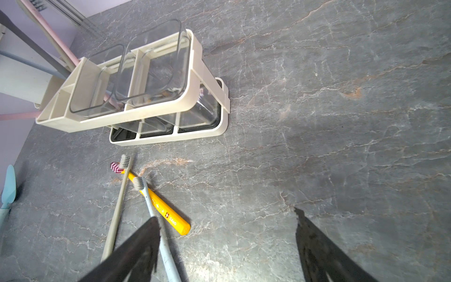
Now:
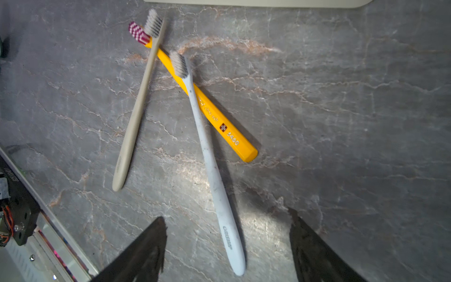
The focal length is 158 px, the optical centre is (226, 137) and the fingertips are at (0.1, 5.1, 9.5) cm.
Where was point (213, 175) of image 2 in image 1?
[163, 251]
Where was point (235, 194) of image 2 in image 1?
[182, 262]
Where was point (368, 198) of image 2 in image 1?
[250, 237]
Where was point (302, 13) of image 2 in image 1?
[199, 140]
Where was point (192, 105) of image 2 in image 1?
[148, 205]
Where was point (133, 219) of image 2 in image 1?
out of view
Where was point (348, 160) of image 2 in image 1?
[235, 215]
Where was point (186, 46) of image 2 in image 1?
[145, 167]
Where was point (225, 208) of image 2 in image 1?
[173, 275]
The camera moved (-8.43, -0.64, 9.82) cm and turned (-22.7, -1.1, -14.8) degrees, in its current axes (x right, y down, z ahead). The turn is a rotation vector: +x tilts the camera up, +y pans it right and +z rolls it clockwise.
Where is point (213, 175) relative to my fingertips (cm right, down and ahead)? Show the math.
Match in image 1: (163, 251)
Lens distortion: small
Corrected for the turn = (163, 251) rotated by (22.7, 1.1, 14.8) degrees = (160, 159)
Shift in x = 160 - 213 = -53 px
Pixels from centre = 160 - 226 = -66 px
Depth = (focal length × move right - pixels from centre × move ahead) / shift = (158 × (-8.43) - (-66) × 9.82) / (-53) = (-1331.94 - (-648.12)) / (-53) = -683.82 / (-53) = 12.9 cm
Right of the camera ≈ -1.0 cm
Down from the camera ≈ 2.9 cm
From the fingertips = (right, down, depth) - fingertips = (-1.0, 2.9, 12.9) - (0.1, 5.1, 9.5) = (-1.1, -2.2, 3.4) cm
Between the fingers? no
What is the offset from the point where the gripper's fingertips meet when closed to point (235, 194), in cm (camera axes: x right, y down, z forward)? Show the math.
Match in image 1: (182, 262)
Lens distortion: small
Corrected for the turn = (182, 262) rotated by (22.7, 1.1, 14.8) degrees = (175, 170)
Shift in x = 175 - 235 = -60 px
Pixels from centre = 175 - 226 = -51 px
Depth = (focal length × move right - pixels from centre × move ahead) / shift = (158 × (-8.43) - (-51) × 9.82) / (-60) = (-1331.94 - (-500.82)) / (-60) = -831.12 / (-60) = 13.9 cm
Right of the camera ≈ 0.8 cm
Down from the camera ≈ 4.7 cm
From the fingertips = (right, down, depth) - fingertips = (0.8, 4.7, 13.9) - (0.1, 5.1, 9.5) = (0.7, -0.4, 4.4) cm
Between the fingers? no
